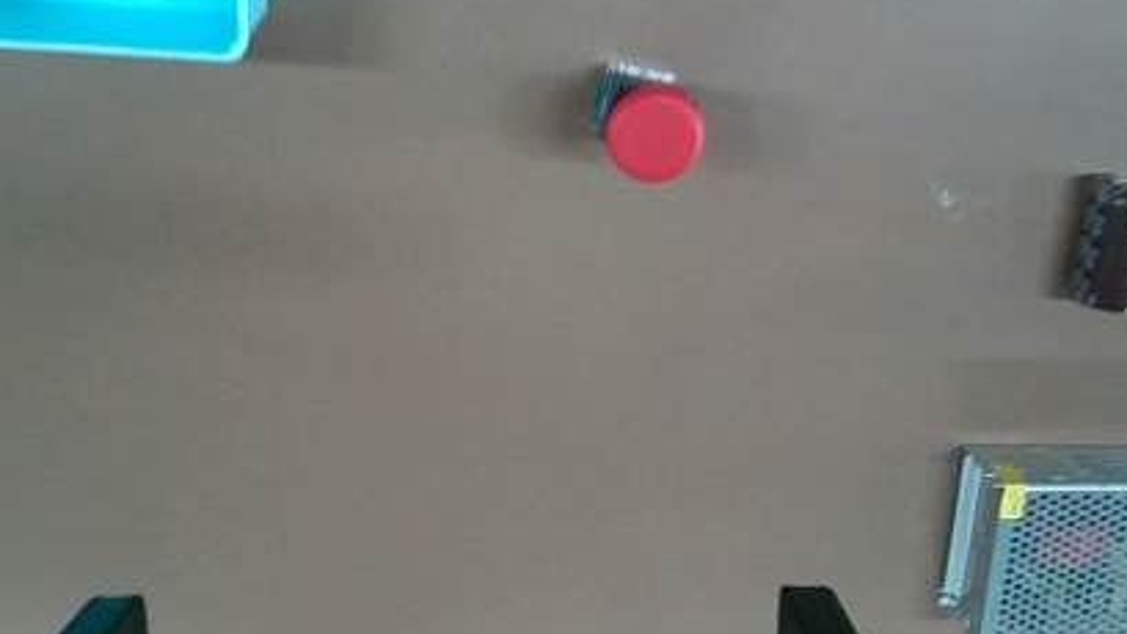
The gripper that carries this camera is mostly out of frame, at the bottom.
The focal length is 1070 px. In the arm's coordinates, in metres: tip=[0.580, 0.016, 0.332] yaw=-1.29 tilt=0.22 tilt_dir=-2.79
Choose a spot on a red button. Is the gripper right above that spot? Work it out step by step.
Red button: at (654, 133)
Going straight down, the gripper lands at: (501, 125)
Offset right in the image ≈ 0.062 m
Offset up in the image ≈ 0.011 m
Image right, in the arm's axes = (cos(yaw), sin(yaw)) = (cos(-1.29), sin(-1.29)) = (0.277, -0.961)
Image up, in the arm's axes = (-sin(yaw), cos(yaw)) = (0.961, 0.277)
Move = offset right * image right + offset up * image up = 0.062 * (0.277, -0.961) + 0.011 * (0.961, 0.277) = (0.028, -0.057) m
New position = tip + move = (0.580, 0.016) + (0.028, -0.057) = (0.608, -0.041) m
Distance to move = sqrt(0.028^2 + (-0.057)^2) = 0.064 m
Lined up (within 0.02 m)? 0.064 >= 0.02, so no
